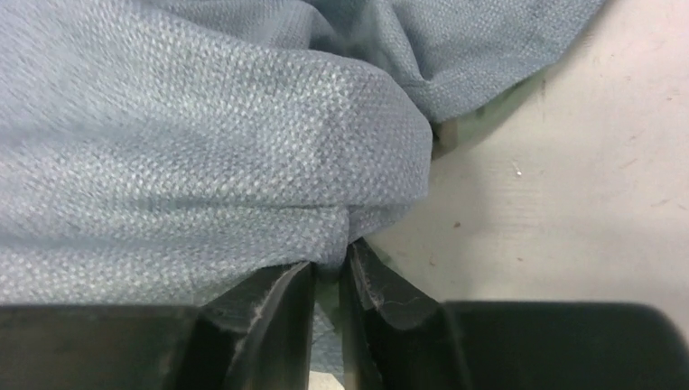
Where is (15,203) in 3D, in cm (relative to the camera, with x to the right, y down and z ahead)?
(-10.8, 0.3, 12.5)

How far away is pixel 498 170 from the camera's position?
23.9 centimetres

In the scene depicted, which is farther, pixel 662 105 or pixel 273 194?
pixel 662 105

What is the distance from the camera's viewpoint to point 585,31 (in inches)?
8.76

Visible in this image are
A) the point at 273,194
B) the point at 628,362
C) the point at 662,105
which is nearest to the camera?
the point at 628,362

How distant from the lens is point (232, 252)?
0.387 feet

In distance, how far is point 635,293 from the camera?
0.205 m

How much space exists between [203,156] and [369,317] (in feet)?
0.252

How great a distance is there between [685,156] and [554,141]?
0.061 meters

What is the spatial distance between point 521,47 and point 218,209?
18.4cm

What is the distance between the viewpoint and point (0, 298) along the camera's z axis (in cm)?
11.9

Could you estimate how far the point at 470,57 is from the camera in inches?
8.53

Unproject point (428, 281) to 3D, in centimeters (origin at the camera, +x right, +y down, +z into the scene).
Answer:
(5.3, 5.4, 24.8)

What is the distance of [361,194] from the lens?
0.405 feet

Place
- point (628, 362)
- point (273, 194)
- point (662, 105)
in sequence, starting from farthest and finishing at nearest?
point (662, 105) > point (273, 194) > point (628, 362)

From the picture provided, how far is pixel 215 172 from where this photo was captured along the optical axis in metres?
0.116

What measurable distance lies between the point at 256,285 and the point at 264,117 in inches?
2.16

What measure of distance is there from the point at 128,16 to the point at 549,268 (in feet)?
0.770

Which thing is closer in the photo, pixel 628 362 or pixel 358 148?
pixel 628 362

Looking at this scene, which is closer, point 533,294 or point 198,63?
point 198,63

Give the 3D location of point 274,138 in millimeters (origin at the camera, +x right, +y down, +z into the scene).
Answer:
(-21, -17, 118)

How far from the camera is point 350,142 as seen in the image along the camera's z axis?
12.1 cm

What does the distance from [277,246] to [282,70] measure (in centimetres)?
5.4
